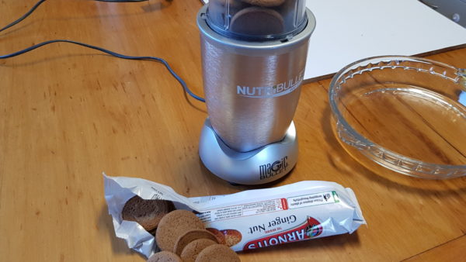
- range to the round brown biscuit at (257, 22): 47.2 centimeters
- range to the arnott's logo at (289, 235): 52.8 centimeters
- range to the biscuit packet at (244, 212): 53.9 centimeters
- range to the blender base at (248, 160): 56.6 centimeters
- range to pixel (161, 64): 77.9 centimeters
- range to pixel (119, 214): 54.0 centimeters
